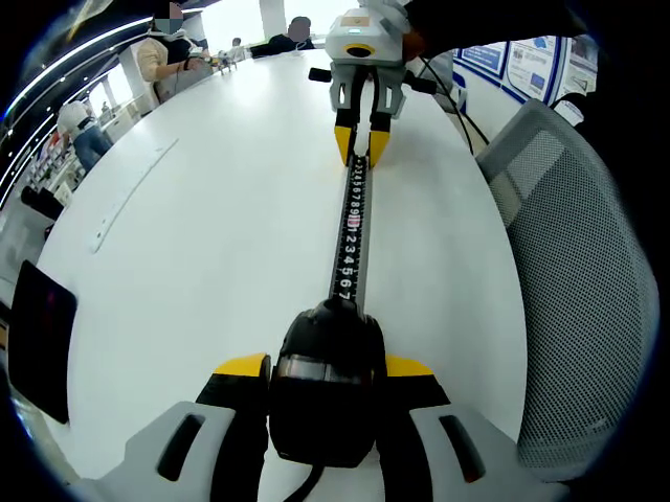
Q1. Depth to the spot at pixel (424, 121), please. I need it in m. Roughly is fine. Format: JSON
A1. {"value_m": 0.33}

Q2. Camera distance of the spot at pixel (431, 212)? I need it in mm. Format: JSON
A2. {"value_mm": 214}

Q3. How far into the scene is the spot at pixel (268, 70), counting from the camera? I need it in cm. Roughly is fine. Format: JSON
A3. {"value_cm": 66}

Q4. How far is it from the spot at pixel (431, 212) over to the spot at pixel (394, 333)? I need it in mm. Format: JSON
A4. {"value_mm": 133}

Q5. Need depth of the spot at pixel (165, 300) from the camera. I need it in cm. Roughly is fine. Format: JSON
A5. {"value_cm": 17}

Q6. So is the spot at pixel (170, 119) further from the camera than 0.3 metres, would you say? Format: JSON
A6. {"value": true}

